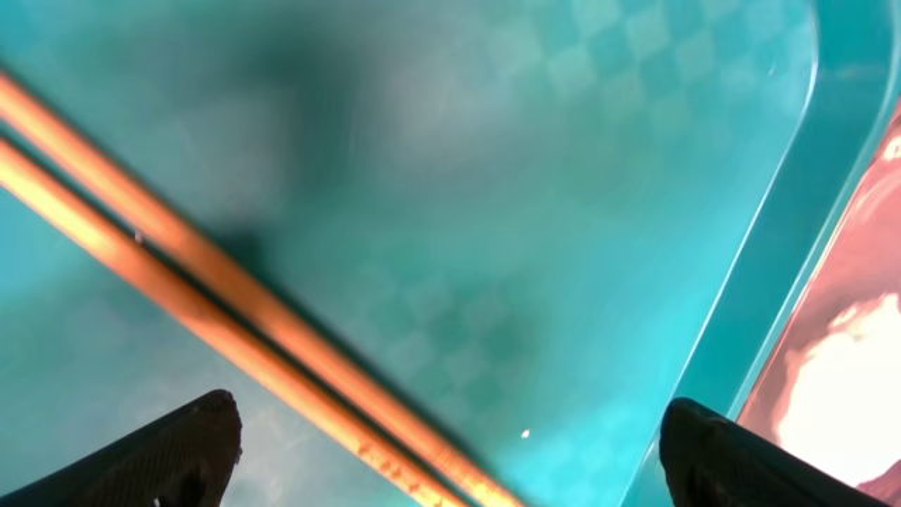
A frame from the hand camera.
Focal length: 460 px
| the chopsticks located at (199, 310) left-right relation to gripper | left |
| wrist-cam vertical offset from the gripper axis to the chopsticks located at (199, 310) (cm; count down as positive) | -0.7 |
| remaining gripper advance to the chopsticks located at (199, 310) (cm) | 3.0 |
